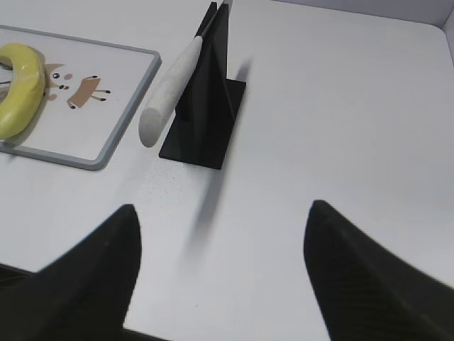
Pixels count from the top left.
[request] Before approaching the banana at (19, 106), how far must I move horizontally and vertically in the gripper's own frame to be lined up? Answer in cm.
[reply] The gripper should go 24 cm left and 4 cm down.
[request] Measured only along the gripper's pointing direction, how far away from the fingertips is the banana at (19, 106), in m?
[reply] 0.31 m.
